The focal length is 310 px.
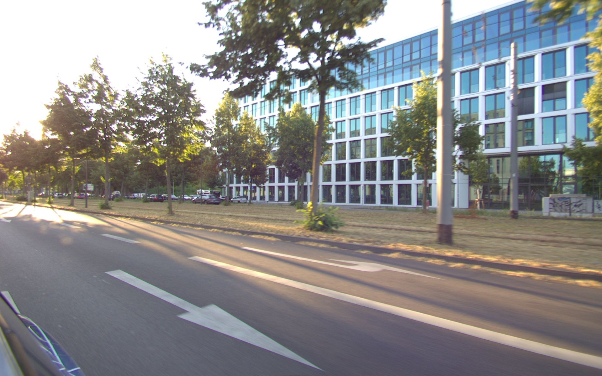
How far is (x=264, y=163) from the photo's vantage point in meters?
49.6

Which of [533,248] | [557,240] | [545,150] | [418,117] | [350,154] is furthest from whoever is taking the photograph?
[350,154]

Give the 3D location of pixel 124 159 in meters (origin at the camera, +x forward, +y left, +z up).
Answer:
(51.47, 28.30, 4.49)

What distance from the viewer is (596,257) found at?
241 inches

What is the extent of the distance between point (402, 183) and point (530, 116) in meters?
16.0

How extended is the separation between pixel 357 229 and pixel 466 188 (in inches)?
1337

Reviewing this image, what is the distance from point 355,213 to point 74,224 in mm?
15807

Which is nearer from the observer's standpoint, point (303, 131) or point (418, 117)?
point (418, 117)

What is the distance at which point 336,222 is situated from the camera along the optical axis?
996 cm

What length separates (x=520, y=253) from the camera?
6.41 m

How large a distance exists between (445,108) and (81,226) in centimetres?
1506

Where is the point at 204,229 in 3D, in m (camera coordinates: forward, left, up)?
(11.81, 3.47, -1.58)

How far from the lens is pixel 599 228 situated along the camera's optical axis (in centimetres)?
1224

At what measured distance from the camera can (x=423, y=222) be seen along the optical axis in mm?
14391

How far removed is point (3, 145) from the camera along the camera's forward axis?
48732 mm

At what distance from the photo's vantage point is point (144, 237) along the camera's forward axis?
399 inches

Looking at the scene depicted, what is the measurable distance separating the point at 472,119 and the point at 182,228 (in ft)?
52.2

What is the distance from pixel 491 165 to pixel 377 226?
18632mm

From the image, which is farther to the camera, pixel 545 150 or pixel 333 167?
pixel 333 167

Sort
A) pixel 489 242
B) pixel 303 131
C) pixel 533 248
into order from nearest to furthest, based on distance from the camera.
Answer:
pixel 533 248 → pixel 489 242 → pixel 303 131

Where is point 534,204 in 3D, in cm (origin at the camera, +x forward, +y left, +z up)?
(3551, -2706, -195)

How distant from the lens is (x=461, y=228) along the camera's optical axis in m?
11.9
